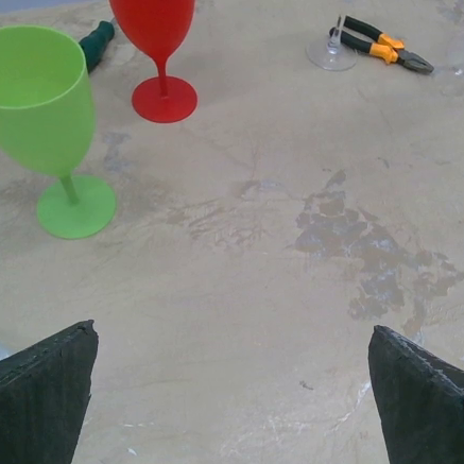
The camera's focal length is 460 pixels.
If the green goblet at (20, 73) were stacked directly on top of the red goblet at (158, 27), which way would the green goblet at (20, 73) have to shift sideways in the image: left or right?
Right
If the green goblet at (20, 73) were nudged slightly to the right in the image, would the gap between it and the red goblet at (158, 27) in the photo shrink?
Yes
